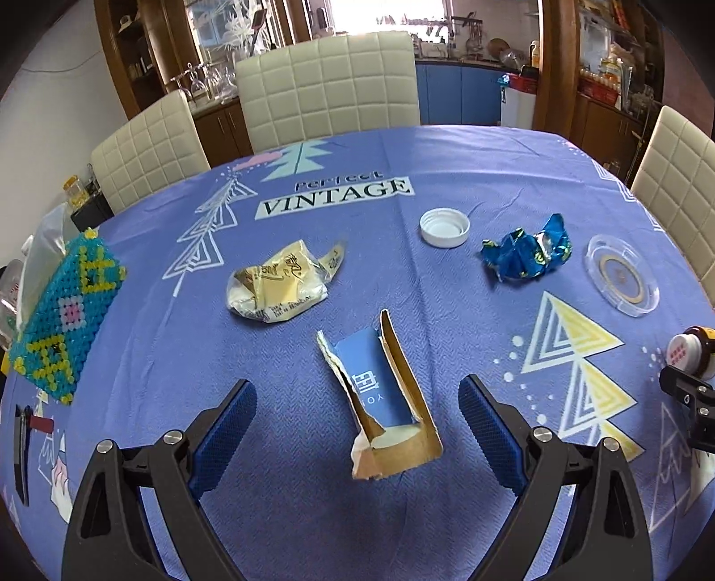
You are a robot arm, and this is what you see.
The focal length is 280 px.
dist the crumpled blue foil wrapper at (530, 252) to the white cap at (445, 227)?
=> about 7.3 cm
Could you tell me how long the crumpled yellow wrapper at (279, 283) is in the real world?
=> about 9.0 cm
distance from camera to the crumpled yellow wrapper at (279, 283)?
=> about 18.0 cm
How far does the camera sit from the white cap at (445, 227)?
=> about 20.7 cm
